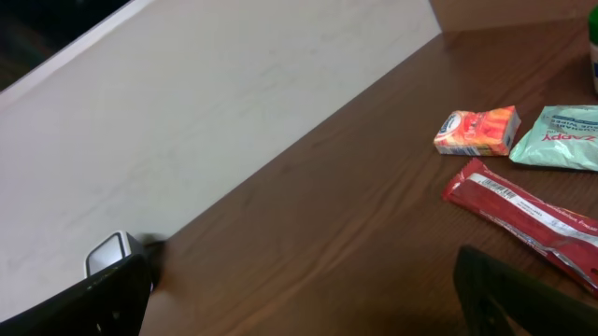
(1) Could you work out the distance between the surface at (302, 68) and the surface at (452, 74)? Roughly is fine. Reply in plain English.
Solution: Best guess: 27 cm.
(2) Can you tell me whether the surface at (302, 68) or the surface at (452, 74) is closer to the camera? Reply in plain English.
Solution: The surface at (452, 74) is in front.
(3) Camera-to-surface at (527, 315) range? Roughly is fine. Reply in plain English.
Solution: About 7 cm from the camera.
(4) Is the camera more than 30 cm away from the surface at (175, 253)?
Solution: yes
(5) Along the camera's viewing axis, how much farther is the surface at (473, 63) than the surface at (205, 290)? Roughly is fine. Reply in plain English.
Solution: My estimate is 7 cm.
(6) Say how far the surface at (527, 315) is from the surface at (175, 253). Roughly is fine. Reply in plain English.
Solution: About 56 cm.
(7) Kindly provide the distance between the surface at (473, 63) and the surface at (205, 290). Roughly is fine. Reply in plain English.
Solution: I'd say 53 cm.
